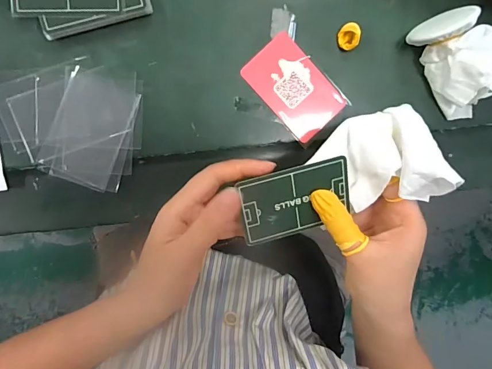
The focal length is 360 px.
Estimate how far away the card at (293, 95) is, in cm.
31.4
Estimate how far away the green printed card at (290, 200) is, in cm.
26.5
